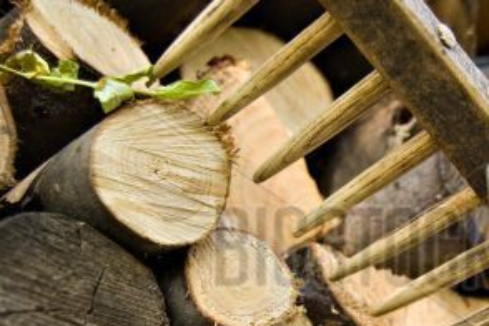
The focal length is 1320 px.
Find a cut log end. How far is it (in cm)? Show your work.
Pixel: (240, 281)
Opposite edges: (192, 250), (288, 315)
Apparent size = √((288 − 192)² + (315 − 250)²) = 116 px
Actual size ≈ 8.0 cm
Distance = focal length × actual size / apparent size = 1320 × 8.0 / 116 = 91.0 cm
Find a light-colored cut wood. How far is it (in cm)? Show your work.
Pixel: (142, 177)
Opposite edges: (39, 180), (228, 175)
Apparent size = √((228 − 39)² + (180 − 175)²) = 189 px
Actual size ≈ 12.4 cm
Distance = focal length × actual size / apparent size = 1320 × 12.4 / 189 = 86.6 cm
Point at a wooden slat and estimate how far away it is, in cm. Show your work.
Pixel: (326, 125)
Opposite edges: (255, 180), (385, 80)
Apparent size = √((385 − 255)² + (180 − 80)²) = 164 px
Actual size ≈ 11.3 cm
Distance = focal length × actual size / apparent size = 1320 × 11.3 / 164 = 91.0 cm
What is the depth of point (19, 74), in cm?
88.6
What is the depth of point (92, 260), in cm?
83.3
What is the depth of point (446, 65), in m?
0.881
